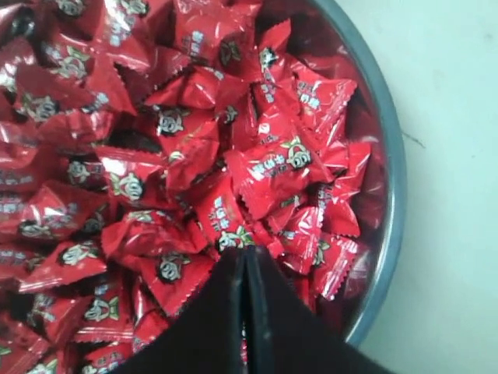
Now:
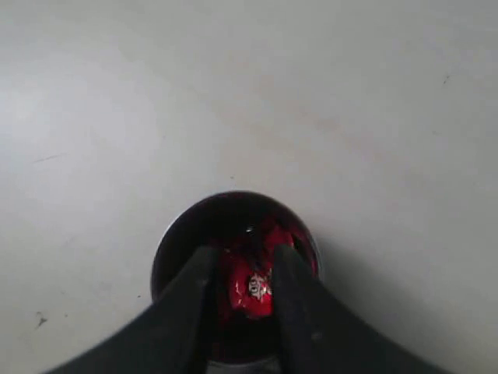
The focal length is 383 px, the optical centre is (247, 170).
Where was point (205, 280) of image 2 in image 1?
on the gripper
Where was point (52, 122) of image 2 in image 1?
out of view
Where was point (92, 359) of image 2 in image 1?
on the gripper
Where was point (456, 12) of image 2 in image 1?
out of view
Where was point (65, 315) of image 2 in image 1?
out of view
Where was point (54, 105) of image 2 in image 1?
out of view
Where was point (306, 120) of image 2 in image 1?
out of view
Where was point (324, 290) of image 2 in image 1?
on the gripper
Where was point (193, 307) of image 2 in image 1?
on the gripper
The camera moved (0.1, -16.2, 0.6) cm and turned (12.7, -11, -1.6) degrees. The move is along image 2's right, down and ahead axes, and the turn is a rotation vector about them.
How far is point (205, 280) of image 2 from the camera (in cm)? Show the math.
Match in image 1: it moves with the camera, so can't triangulate
Estimated depth ~ 9.8 cm
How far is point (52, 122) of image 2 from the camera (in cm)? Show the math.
Match in image 1: out of view, so can't triangulate
Estimated depth ~ 25.5 cm
